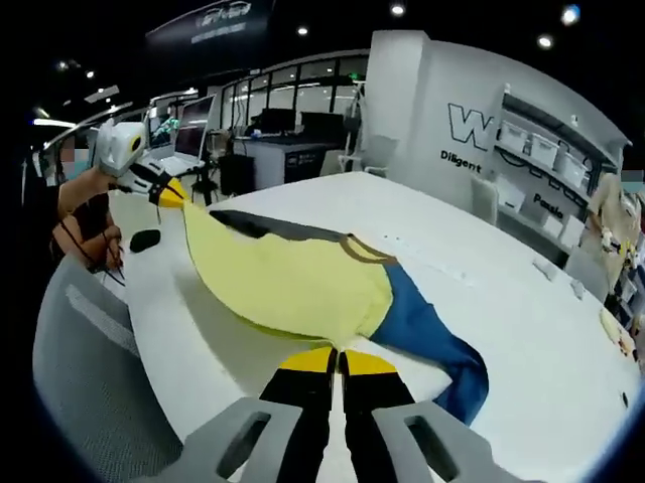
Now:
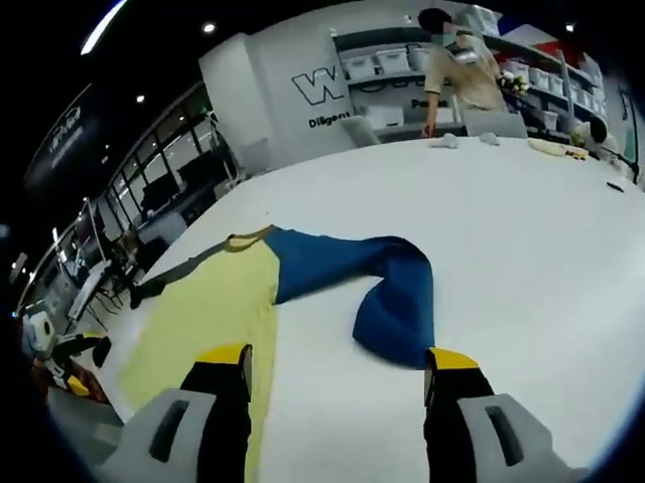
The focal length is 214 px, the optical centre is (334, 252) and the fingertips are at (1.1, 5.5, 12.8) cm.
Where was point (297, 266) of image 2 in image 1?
[401, 318]
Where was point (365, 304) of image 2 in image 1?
[438, 399]
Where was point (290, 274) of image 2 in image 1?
[393, 321]
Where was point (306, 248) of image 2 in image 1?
[415, 306]
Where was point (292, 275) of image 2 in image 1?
[396, 327]
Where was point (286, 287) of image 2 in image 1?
[384, 330]
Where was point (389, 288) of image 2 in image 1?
[455, 396]
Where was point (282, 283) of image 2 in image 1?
[383, 324]
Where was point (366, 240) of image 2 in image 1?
[457, 339]
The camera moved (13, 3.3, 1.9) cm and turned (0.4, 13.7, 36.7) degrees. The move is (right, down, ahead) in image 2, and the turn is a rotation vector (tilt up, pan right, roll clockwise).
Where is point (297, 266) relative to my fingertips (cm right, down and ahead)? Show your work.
Match in image 1: (401, 318)
Lens distortion: too large to triangulate
Depth ≈ 31.0 cm
Right of the camera = (x - centre x) · depth / focal length = (297 - 334) · 31.0 / 214 = -5.4 cm
Down from the camera = (y - centre y) · depth / focal length = (266 - 252) · 31.0 / 214 = 2.0 cm
Offset = (right, down, depth) - fingertips = (-5.4, 2.0, 31.0) - (1.1, 5.5, 12.8) = (-6.5, -3.5, 18.2) cm
Between the fingers? no
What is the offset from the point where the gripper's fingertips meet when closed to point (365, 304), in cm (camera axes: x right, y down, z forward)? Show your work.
Match in image 1: (438, 399)
Lens distortion: too large to triangulate
Depth ≈ 20.3 cm
Right of the camera ≈ 3.0 cm
Down from the camera ≈ 5.1 cm
Offset = (right, down, depth) - fingertips = (3.0, 5.1, 20.3) - (1.1, 5.5, 12.8) = (1.9, -0.4, 7.5) cm
Between the fingers? no
